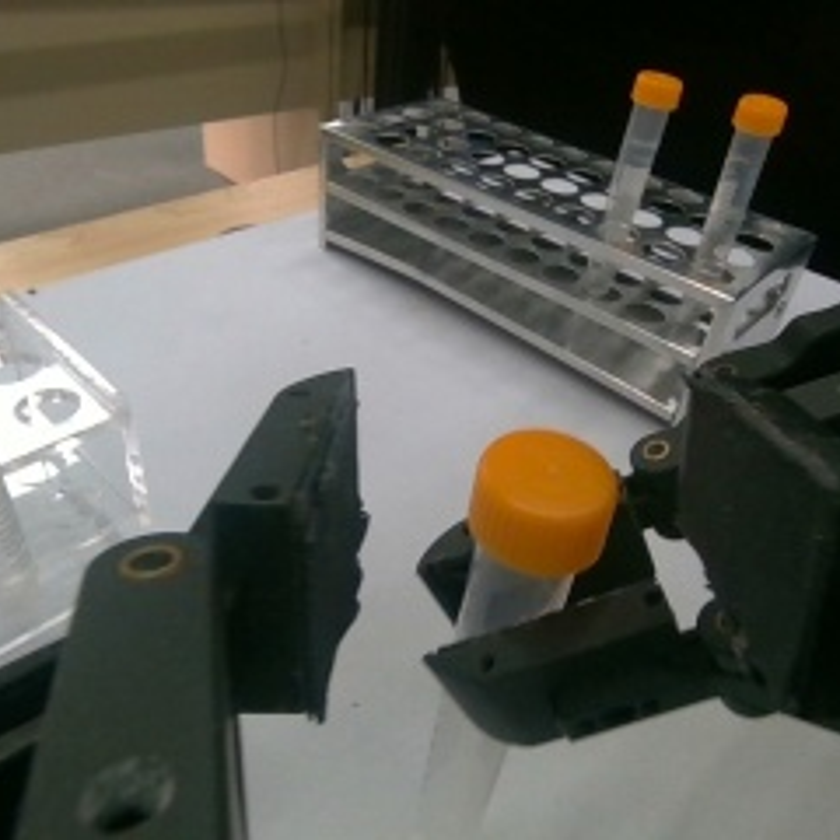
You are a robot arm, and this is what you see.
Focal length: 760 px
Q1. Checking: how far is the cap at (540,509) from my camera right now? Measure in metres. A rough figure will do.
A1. About 0.11 m.

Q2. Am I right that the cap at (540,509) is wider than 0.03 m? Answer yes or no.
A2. No.

